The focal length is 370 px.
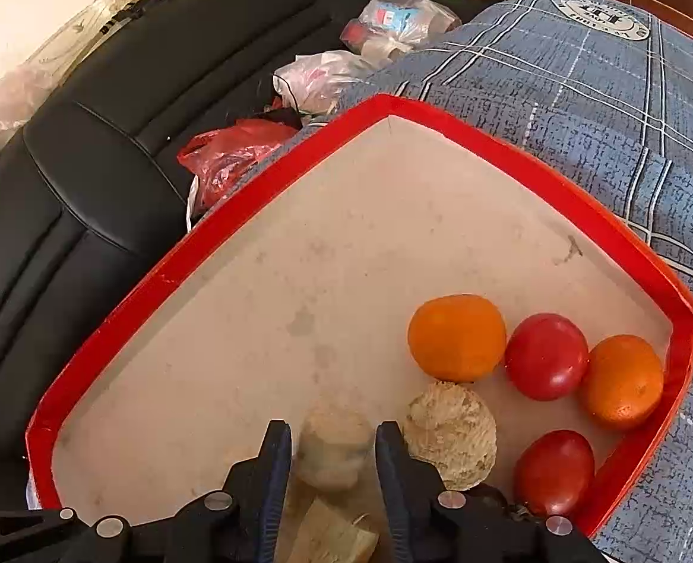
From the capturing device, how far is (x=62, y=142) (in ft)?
1.845

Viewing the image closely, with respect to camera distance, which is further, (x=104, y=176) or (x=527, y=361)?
(x=104, y=176)

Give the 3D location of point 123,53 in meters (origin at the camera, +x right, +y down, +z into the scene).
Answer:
(-0.482, -0.543, 0.594)

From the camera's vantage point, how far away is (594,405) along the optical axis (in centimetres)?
10.0

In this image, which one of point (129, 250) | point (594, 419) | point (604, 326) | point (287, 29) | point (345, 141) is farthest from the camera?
point (287, 29)

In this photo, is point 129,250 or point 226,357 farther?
point 129,250

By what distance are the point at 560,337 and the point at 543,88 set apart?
0.209 m

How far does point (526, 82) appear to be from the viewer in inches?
8.65

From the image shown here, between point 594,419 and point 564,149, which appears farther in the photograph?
point 564,149

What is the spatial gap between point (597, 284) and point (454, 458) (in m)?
0.105

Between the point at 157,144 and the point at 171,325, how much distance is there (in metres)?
0.680

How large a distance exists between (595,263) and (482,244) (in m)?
0.057

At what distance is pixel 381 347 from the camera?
0.149m

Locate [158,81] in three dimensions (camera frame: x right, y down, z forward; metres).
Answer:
(-0.404, -0.468, 0.653)

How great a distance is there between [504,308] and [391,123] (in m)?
0.122

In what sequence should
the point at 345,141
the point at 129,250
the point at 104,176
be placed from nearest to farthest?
the point at 345,141 < the point at 104,176 < the point at 129,250

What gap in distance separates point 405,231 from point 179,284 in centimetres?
11.8

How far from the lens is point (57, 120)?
54.8cm

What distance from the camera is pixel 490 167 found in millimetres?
168

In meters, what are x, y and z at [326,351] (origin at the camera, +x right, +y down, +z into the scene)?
(-0.008, 0.030, 0.154)

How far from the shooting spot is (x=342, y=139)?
0.195 meters

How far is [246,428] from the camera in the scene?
14.6 centimetres

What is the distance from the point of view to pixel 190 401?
15.8 centimetres
